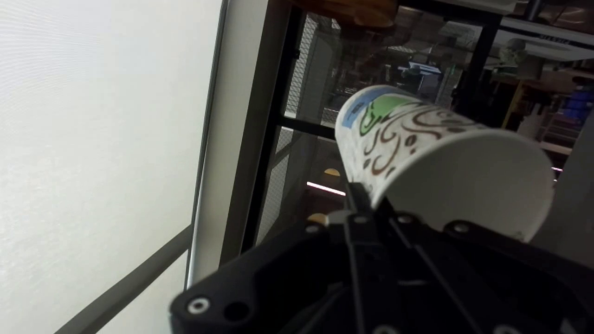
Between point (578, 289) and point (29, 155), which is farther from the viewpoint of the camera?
point (29, 155)

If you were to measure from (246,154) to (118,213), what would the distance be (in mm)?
465

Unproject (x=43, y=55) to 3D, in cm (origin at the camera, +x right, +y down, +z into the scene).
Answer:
(-36.9, -16.2, 49.1)

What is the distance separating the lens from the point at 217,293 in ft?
0.291

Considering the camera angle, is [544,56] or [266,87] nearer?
[266,87]

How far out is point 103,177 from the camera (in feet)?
2.171

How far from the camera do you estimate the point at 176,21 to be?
30.28 inches

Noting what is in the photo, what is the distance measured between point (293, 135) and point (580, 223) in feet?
10.487

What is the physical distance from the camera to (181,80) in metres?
0.843

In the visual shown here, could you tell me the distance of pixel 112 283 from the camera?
770 millimetres

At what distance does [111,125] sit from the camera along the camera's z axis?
65.0 cm

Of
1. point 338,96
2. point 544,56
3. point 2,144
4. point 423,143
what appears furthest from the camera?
point 544,56

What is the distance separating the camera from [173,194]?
93.8 cm

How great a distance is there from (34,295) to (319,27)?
107.8 cm

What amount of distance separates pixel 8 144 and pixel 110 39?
246mm

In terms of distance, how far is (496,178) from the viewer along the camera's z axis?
0.589ft

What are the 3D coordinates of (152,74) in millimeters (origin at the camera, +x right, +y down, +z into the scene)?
(-317, -202, 736)

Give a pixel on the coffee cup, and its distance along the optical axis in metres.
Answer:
[394,132], 0.158 metres
